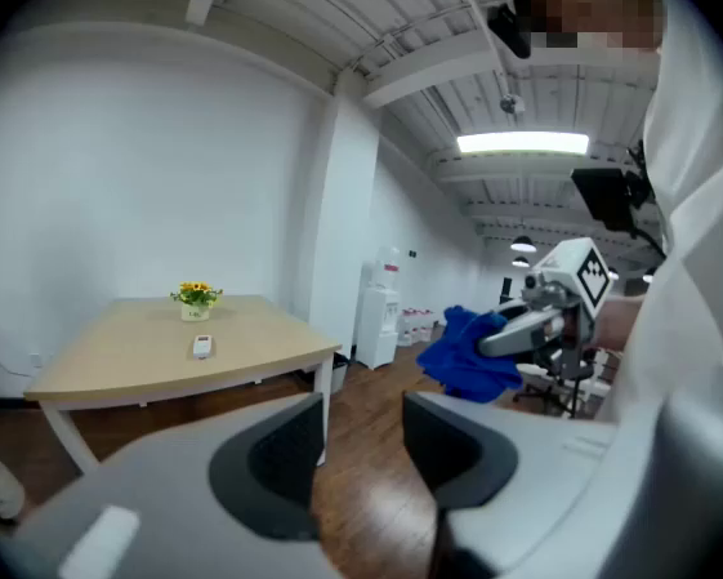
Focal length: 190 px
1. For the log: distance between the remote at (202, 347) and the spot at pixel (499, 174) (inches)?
I get 126.7 in.
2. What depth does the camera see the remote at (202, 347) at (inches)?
The camera is 17.3 in from the remote at (202, 347).
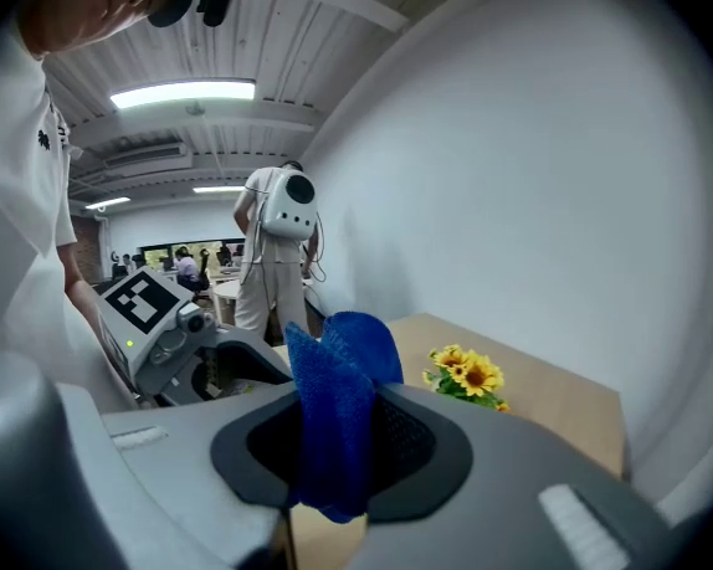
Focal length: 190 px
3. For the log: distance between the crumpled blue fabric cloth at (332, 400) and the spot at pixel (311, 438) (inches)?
I get 1.0 in.
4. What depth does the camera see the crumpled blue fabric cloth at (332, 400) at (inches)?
The camera is 3.0 in from the crumpled blue fabric cloth at (332, 400).
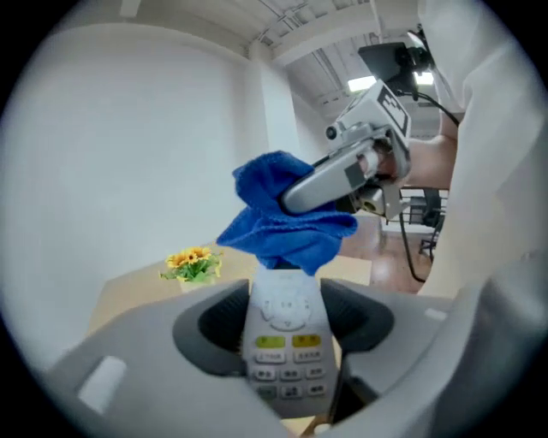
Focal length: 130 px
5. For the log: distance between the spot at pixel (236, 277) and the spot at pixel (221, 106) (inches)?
I get 44.9 in.
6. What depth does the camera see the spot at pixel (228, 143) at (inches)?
The camera is 33.8 in from the spot at pixel (228, 143).
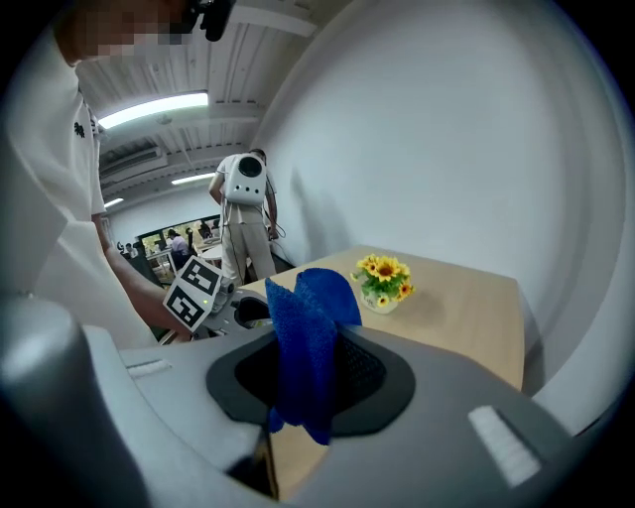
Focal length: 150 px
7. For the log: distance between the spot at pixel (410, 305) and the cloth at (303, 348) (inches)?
I get 19.1 in.
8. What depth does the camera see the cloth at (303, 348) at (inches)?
The camera is 3.0 in from the cloth at (303, 348).
